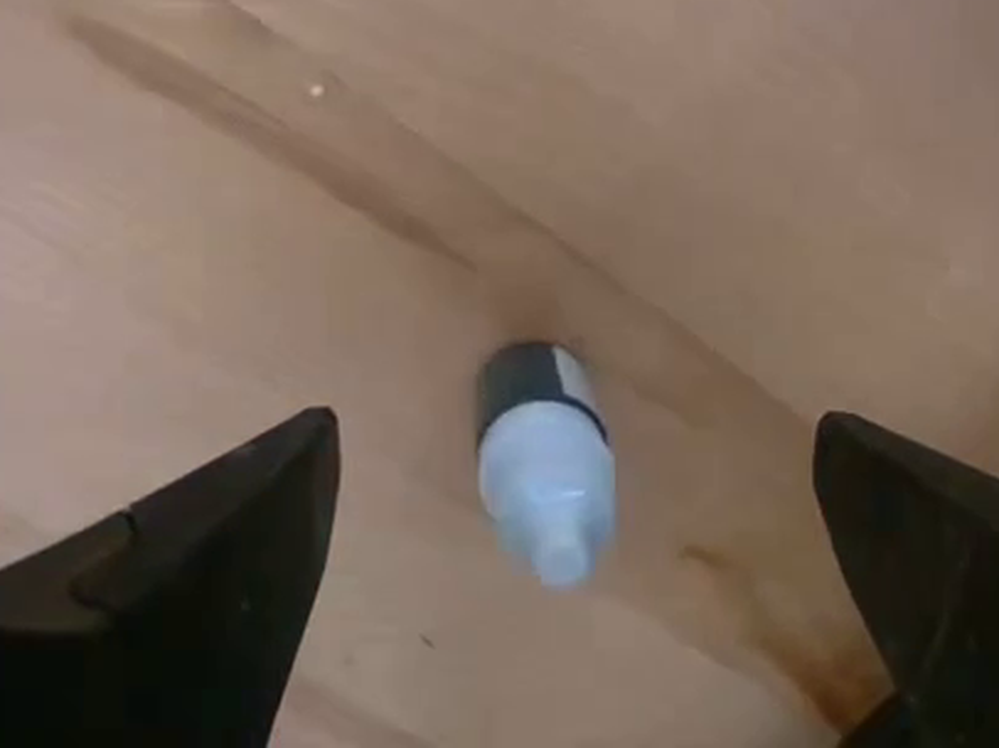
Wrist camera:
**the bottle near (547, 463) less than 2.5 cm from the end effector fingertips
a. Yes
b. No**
a

